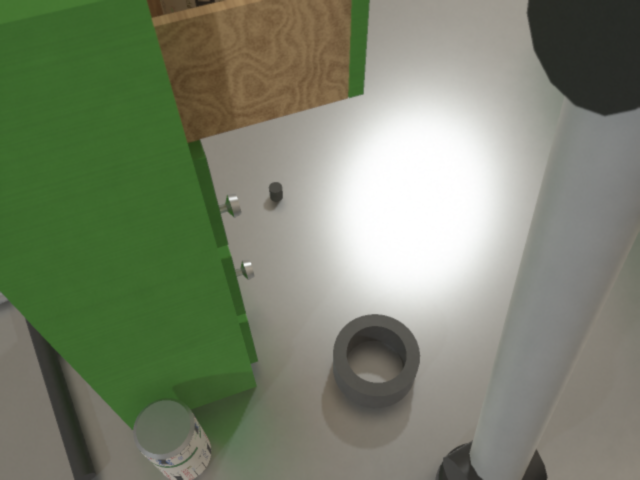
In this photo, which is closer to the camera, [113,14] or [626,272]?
[113,14]

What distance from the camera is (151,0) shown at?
0.538 meters

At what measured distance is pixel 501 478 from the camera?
609 mm

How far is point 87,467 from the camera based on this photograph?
2.468ft

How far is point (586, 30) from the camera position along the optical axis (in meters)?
0.248

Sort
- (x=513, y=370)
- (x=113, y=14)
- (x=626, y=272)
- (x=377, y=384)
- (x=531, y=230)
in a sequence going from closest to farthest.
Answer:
1. (x=113, y=14)
2. (x=531, y=230)
3. (x=513, y=370)
4. (x=377, y=384)
5. (x=626, y=272)

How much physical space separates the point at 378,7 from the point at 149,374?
86.1cm

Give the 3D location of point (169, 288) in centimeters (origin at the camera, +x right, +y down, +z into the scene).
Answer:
(-13.3, 4.3, 55.7)

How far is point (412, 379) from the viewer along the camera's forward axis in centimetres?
78.0

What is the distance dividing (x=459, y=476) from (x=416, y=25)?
0.852 m

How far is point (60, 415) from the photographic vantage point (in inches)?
30.86

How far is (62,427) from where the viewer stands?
2.549 ft

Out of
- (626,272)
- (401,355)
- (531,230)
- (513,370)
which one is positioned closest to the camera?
(531,230)

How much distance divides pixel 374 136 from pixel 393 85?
124mm

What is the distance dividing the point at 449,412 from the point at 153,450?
14.50 inches

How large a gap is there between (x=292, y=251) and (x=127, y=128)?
0.558m

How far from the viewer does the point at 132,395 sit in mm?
714

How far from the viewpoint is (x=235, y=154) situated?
103.6cm

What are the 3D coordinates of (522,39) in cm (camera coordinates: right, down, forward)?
(37.7, -37.3, 117.5)

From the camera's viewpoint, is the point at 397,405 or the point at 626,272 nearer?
the point at 397,405

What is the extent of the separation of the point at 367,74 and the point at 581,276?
0.839 meters

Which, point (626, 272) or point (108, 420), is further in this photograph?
point (626, 272)

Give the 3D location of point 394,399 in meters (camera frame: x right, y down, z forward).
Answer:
(0.094, 0.201, 0.794)
